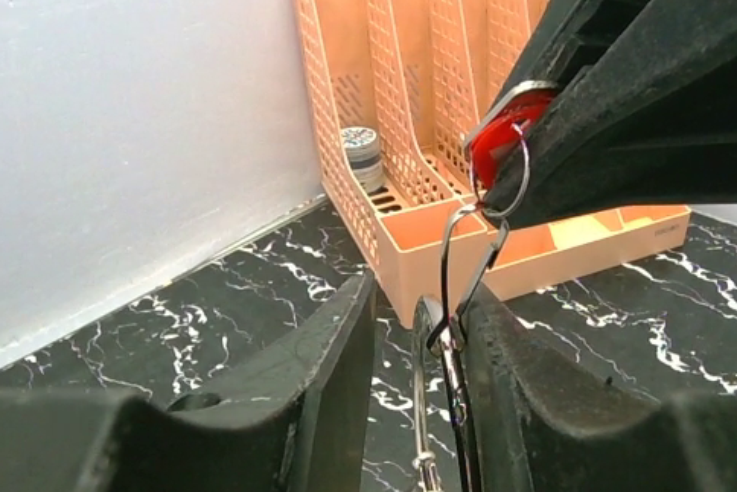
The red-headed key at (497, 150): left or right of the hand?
right
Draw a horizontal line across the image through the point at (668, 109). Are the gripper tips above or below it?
below
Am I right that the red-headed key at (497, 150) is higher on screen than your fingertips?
yes
